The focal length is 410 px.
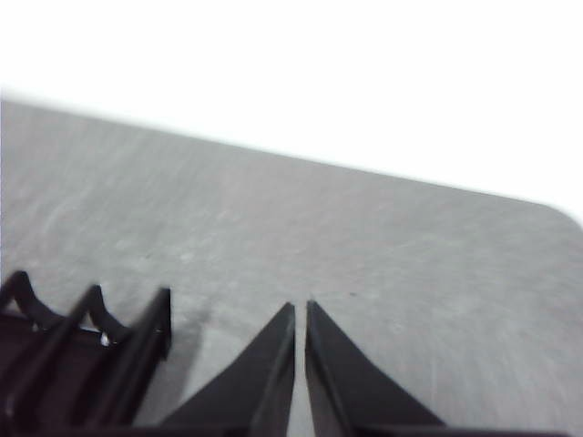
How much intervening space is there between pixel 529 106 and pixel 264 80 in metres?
0.372

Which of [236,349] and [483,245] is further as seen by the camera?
[483,245]

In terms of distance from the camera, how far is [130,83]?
62.7 centimetres

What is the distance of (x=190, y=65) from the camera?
1.956ft

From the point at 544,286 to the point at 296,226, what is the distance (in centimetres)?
31.6

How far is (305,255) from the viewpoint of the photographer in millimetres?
480

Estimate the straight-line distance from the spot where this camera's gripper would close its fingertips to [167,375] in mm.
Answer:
262

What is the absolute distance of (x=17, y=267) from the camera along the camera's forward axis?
0.396m

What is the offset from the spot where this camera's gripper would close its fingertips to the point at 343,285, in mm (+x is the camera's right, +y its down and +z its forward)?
(49, 46, 330)

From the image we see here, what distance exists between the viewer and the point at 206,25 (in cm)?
55.2

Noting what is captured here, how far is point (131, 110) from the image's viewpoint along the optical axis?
65.4 centimetres

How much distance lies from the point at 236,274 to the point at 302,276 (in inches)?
2.87

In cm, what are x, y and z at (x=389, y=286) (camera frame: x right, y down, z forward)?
(10.2, 7.8, 46.4)

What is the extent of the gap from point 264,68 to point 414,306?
380 mm

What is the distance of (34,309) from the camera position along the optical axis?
0.320 m

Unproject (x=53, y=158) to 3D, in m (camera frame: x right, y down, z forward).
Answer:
(-0.320, -0.076, 0.538)

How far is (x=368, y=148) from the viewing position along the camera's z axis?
0.640 metres

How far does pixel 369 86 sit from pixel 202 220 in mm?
299

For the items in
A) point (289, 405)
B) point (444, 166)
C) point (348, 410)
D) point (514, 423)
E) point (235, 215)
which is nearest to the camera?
point (348, 410)

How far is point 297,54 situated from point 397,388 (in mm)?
552

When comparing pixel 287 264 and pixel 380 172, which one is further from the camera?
pixel 380 172

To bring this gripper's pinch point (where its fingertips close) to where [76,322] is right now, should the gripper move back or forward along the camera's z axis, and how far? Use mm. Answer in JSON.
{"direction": "forward", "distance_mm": 157}

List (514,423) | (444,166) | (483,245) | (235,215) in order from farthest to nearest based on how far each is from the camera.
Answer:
(444,166), (483,245), (235,215), (514,423)

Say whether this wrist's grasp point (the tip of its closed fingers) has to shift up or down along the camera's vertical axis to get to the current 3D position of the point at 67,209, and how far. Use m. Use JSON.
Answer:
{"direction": "up", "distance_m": 0.038}

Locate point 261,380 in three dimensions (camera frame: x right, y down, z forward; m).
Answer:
(-0.007, 0.031, 0.079)

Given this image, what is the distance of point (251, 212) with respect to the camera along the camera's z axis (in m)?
0.525

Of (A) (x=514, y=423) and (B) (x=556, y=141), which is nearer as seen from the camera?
(A) (x=514, y=423)
